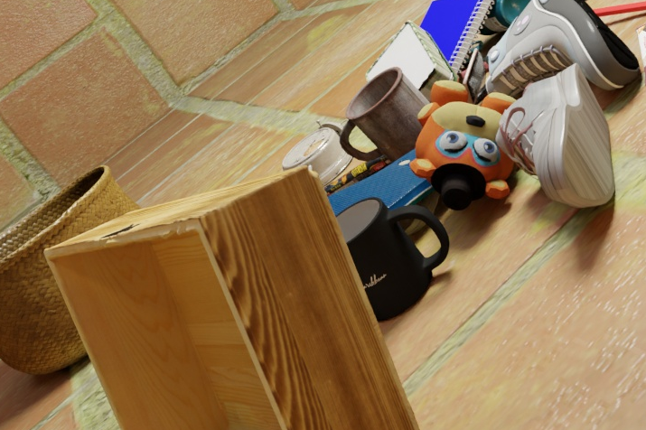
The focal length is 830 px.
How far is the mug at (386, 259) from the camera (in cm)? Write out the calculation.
Edges: (360, 200), (404, 312)
True size across the line of sight ≈ 11.2 cm
Apparent size = √((404 − 360)² + (312 − 200)²) = 120 px
Distance = focal length × true size ÷ apparent size = 830 × 11.2 ÷ 120 = 77.5 cm
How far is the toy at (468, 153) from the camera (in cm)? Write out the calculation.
Edges: (456, 81), (456, 210)
True size across the line of sight ≈ 13.3 cm
Apparent size = 210 − 81 = 129 px
Distance = focal length × true size ÷ apparent size = 830 × 13.3 ÷ 129 = 85.6 cm
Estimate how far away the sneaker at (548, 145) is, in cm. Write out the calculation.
Edges: (528, 84), (592, 207)
True size across the line of sight ≈ 12.7 cm
Apparent size = √((592 − 528)² + (207 − 84)²) = 139 px
Distance = focal length × true size ÷ apparent size = 830 × 12.7 ÷ 139 = 75.8 cm
